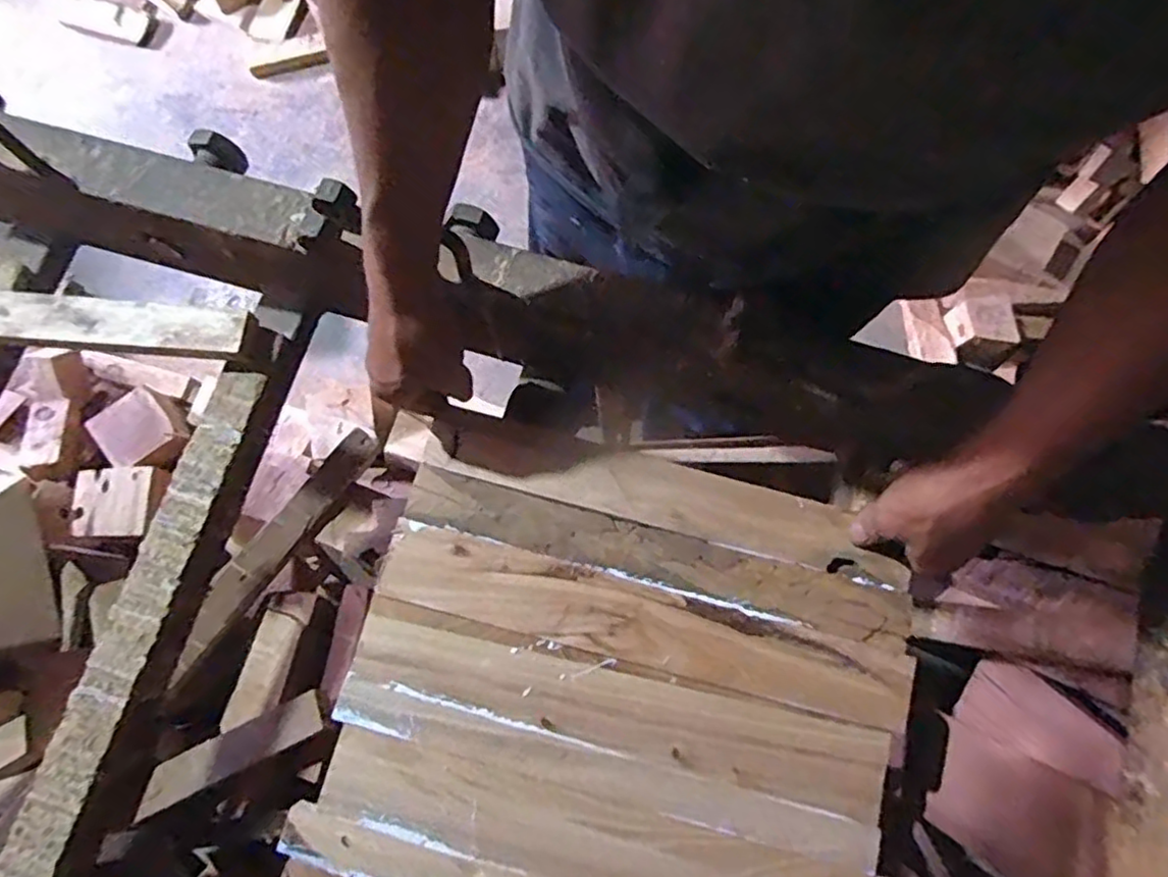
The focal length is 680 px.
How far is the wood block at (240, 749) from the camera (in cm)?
83.8
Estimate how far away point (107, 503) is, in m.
1.058
